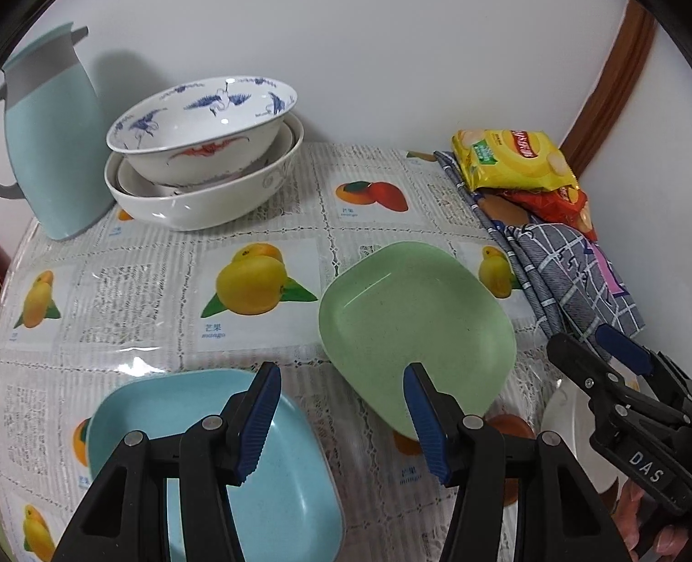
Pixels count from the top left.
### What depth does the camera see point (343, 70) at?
About 28.3 cm.

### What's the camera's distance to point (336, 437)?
About 16.1 cm.

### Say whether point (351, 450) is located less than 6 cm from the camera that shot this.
No.

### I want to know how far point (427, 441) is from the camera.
About 7.9 cm.

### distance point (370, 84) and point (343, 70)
About 4.2 cm.

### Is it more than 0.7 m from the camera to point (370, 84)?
No.

